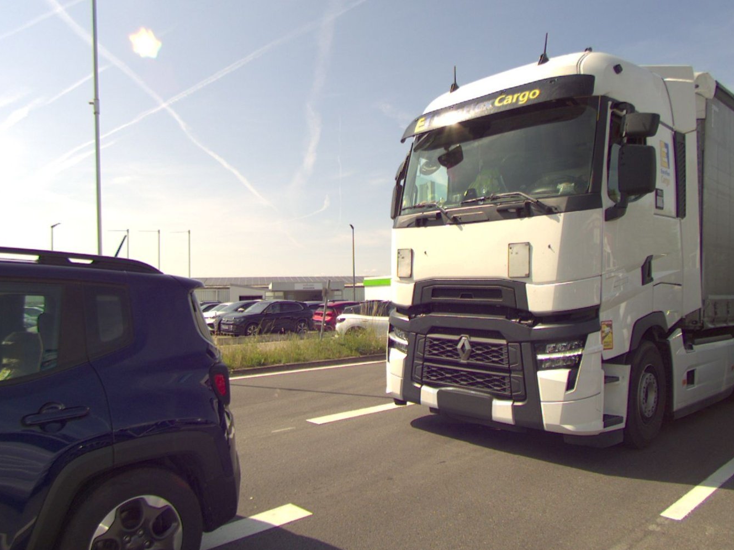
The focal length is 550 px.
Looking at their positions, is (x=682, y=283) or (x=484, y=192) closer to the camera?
(x=484, y=192)

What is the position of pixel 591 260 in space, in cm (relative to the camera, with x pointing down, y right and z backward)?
(-11, 190, -488)

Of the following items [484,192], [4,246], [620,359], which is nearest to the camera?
[4,246]

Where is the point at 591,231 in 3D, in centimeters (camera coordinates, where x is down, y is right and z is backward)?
(-35, 191, -489)

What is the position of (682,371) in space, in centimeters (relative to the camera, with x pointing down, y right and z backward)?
(99, 334, -614)

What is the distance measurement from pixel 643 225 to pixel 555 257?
111 cm

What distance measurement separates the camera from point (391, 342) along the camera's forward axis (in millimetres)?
6362

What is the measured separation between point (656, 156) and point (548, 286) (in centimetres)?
192

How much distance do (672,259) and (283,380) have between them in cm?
583

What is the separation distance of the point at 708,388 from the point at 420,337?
11.5ft

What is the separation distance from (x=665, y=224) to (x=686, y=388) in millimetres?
1770

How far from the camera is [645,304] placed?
5.45 meters

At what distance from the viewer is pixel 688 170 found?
6.27 metres

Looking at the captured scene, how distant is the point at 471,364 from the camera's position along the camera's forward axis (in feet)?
17.9

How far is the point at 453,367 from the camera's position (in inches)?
221

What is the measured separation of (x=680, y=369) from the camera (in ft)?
19.9

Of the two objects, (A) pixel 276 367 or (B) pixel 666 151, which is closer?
(B) pixel 666 151

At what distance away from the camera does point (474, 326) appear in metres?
5.49

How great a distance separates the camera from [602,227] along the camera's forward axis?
4913 millimetres

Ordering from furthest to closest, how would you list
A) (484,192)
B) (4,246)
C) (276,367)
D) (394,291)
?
1. (276,367)
2. (394,291)
3. (484,192)
4. (4,246)

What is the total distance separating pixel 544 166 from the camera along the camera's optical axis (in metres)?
7.22

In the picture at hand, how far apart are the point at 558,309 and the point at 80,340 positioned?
3921mm
